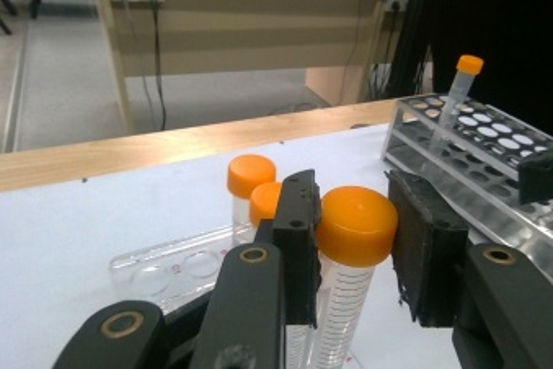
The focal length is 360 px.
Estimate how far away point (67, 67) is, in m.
2.189
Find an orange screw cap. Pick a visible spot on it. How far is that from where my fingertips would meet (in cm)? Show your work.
Where the fingertips would meet: pixel (347, 202), depth ≈ 11.2 cm
Orange screw cap: pixel (265, 196), depth ≈ 13.8 cm
Ahead = object depth − fingertip depth = 13.8 − 11.2 = 2.6 cm
Right of the fingertips ≈ -3.0 cm
Down from the fingertips ≈ -0.2 cm
Distance = √(ahead² + right² + down²) = √(2.6² + (-3.0)² + (-0.2)²) = 4.0 cm
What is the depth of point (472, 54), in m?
1.282
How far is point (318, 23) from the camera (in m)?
1.555
